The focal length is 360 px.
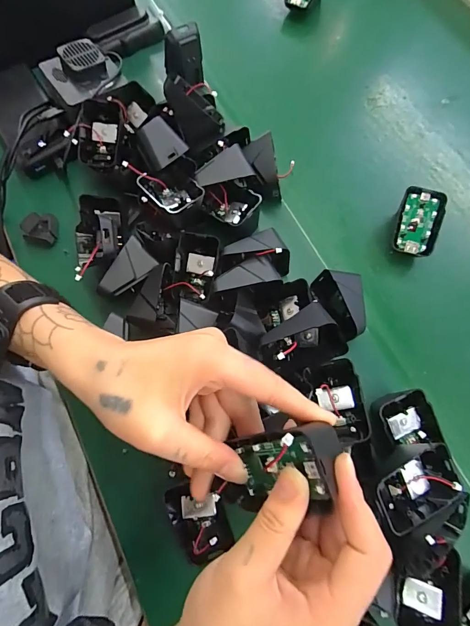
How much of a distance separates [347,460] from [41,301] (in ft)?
0.743

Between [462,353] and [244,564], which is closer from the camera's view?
[244,564]

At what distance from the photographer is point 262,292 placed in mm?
353

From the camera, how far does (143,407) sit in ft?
0.640

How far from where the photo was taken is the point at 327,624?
163 mm

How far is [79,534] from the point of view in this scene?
325 millimetres

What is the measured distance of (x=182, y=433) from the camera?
0.198 m

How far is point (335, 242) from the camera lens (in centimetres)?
41.0

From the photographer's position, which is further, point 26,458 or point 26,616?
point 26,458

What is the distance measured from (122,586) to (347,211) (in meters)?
0.472

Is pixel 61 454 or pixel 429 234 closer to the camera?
pixel 61 454

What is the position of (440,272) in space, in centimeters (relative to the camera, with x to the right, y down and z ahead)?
(22.1, -4.3, 39.0)

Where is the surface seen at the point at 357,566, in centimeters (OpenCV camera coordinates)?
(5.7, 11.7, 16.7)

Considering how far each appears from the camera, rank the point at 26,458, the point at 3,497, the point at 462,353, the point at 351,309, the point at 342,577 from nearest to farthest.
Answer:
1. the point at 342,577
2. the point at 3,497
3. the point at 26,458
4. the point at 351,309
5. the point at 462,353

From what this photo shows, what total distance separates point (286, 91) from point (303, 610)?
828 mm

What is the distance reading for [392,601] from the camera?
0.884 feet

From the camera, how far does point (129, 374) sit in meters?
0.204

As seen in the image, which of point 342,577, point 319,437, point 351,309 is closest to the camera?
point 342,577

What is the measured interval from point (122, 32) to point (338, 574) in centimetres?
60.7

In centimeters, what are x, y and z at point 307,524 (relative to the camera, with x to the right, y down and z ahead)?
(4.2, 12.4, 21.2)

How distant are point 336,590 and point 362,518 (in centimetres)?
3.3

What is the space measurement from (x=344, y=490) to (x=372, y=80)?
2.383 feet

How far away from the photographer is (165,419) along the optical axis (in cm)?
19.6
